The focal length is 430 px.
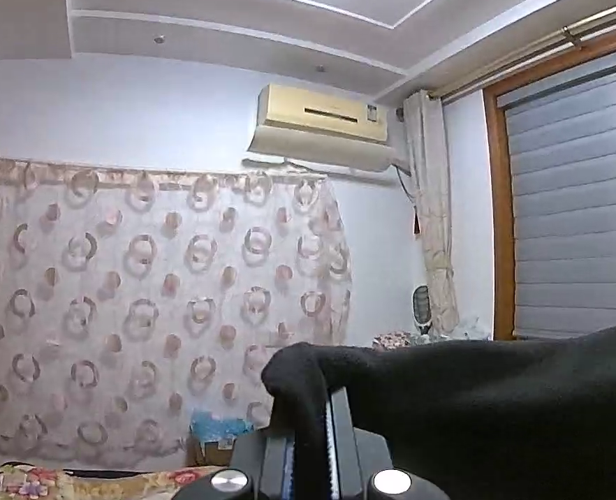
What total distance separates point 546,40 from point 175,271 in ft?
7.218

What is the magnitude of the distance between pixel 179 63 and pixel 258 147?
699 millimetres

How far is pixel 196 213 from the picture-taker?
220.9cm

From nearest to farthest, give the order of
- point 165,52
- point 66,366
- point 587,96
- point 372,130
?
point 587,96, point 66,366, point 165,52, point 372,130

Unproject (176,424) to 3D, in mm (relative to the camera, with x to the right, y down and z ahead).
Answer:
(-695, 905, 2038)

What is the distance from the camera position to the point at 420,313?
2670 millimetres

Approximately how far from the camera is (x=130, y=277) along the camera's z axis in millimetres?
2034

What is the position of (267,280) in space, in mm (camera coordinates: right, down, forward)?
(-219, 165, 2335)

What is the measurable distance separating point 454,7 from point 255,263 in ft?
5.512

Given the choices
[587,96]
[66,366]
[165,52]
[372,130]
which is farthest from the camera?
[372,130]

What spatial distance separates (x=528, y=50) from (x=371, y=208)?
1.364m

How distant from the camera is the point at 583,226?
1710 millimetres

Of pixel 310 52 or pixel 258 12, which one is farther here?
pixel 310 52

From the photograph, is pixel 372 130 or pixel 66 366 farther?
pixel 372 130

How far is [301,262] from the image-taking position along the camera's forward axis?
241.7cm

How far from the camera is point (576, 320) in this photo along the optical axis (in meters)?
1.722

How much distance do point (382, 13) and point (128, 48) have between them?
136.5 cm

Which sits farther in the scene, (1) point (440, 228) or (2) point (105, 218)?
(1) point (440, 228)

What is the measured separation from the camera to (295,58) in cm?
228.7

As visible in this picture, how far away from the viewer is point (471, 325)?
223.1 cm

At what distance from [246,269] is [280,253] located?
0.215 metres

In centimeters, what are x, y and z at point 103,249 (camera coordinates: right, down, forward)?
(-102.4, -1.6, 198.4)

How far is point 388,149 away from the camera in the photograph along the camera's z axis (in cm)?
254.9
